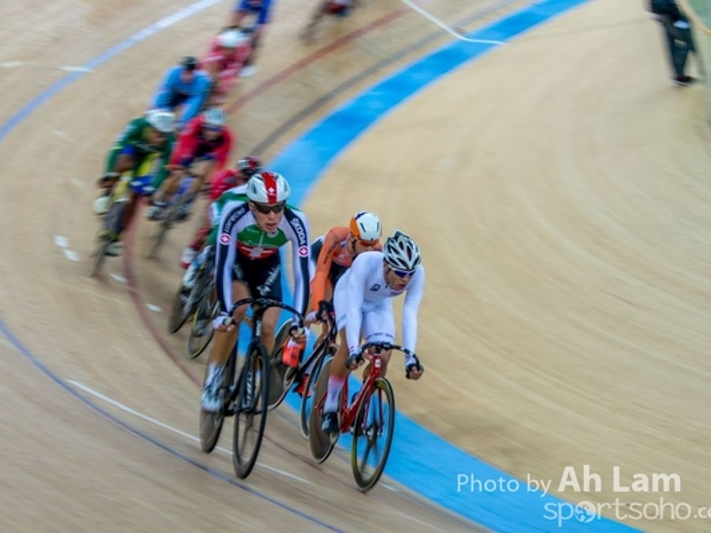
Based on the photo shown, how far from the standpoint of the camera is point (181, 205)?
17.4 m

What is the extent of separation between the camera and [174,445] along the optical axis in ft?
41.8

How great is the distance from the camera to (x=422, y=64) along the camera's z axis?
2709cm

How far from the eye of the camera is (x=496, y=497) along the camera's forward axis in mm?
13054

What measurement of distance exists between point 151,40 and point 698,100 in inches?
269

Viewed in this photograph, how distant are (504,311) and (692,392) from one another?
2292mm

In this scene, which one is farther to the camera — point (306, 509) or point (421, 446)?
point (421, 446)

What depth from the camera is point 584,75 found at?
2553 cm

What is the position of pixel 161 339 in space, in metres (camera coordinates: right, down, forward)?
(-1.35, 0.51, 15.85)

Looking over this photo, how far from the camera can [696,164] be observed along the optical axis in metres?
20.7

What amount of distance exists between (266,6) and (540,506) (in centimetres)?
1301

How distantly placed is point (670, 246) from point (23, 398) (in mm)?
7166

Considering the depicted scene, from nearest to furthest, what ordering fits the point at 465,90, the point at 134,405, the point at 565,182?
the point at 134,405 < the point at 565,182 < the point at 465,90

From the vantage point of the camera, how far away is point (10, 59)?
2490cm

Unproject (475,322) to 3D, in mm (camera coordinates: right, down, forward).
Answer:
(879, 412, 16780)

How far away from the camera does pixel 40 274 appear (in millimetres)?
16893

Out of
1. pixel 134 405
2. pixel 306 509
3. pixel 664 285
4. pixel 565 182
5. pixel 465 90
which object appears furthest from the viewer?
pixel 465 90

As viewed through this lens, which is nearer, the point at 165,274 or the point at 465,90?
the point at 165,274

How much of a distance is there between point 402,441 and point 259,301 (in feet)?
8.62

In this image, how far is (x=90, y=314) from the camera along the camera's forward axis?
52.4 feet

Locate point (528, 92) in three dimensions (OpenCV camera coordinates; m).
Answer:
(1.89, -1.90, 25.00)

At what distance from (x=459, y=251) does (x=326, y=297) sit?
14.6ft

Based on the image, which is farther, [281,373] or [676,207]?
[676,207]
